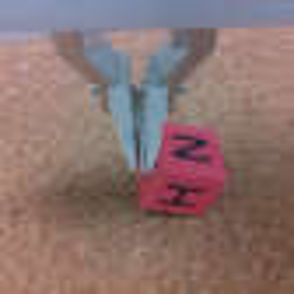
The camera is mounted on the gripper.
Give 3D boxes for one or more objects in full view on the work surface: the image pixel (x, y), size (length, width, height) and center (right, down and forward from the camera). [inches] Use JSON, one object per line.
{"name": "red letter cube", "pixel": [187, 176], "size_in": [1.8, 1.5, 1.6], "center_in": [0.7, 0.5, 7.9]}

